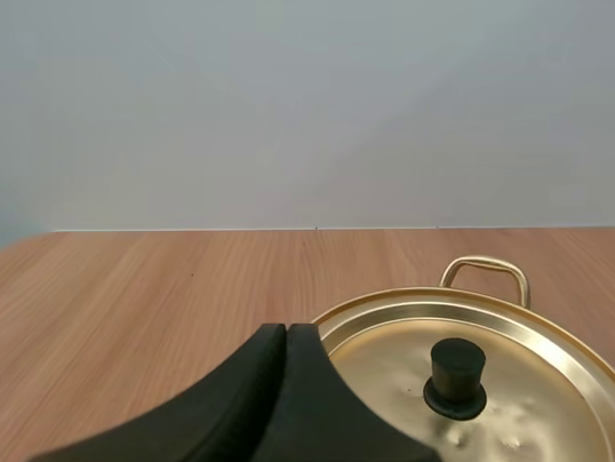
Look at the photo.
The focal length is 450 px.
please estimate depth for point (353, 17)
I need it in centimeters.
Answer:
40.2 centimeters
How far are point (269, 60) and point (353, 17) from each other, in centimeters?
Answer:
8.8 centimeters
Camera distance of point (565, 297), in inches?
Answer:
14.8 inches
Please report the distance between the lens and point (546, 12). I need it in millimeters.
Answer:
391 millimeters
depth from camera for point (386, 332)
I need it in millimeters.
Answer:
245 millimeters
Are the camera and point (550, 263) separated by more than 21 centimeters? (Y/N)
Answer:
Y
